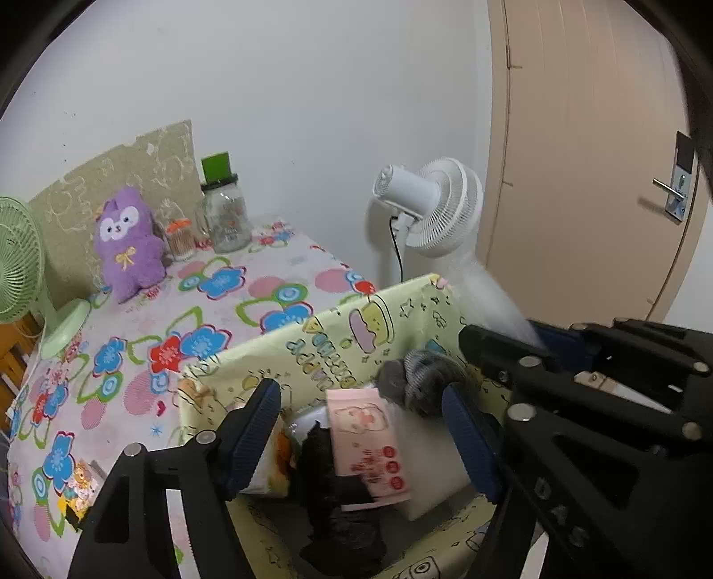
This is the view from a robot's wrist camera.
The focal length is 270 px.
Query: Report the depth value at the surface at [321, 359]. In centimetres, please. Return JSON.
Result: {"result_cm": 18.1}
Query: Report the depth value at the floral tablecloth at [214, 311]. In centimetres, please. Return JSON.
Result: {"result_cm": 33.5}
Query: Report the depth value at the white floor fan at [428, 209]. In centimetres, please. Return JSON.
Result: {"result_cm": 65.5}
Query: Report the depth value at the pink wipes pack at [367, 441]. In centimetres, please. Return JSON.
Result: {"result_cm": 15.8}
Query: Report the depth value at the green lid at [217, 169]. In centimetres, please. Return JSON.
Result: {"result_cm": 38.1}
